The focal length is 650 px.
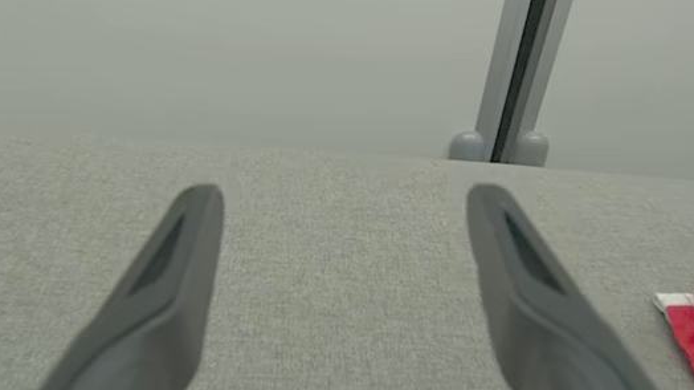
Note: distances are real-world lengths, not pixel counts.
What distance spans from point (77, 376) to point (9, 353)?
0.658 feet

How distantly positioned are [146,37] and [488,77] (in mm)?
403

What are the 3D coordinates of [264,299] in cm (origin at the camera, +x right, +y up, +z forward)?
(-3.6, -4.6, 28.4)

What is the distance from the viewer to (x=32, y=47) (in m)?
0.742

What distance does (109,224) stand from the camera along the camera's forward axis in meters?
0.326

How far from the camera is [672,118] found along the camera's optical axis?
2.682 feet

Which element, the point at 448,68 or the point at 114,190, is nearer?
the point at 114,190

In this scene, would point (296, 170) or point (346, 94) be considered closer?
point (296, 170)

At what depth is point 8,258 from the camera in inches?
11.62

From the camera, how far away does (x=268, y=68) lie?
76.0 cm

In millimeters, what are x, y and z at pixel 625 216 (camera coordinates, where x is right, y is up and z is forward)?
(171, -13, 387)

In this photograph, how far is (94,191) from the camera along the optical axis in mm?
359

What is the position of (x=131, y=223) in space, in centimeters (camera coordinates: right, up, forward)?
(-10.9, -1.4, 32.9)

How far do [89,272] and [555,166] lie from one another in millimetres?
694

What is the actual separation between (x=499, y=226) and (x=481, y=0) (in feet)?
2.240

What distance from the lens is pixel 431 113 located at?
79.5cm

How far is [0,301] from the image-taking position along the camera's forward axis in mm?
268

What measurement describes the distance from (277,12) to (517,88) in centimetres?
31.7

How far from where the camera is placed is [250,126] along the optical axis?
31.27 inches

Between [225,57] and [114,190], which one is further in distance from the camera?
[225,57]

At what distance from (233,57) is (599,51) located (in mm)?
439
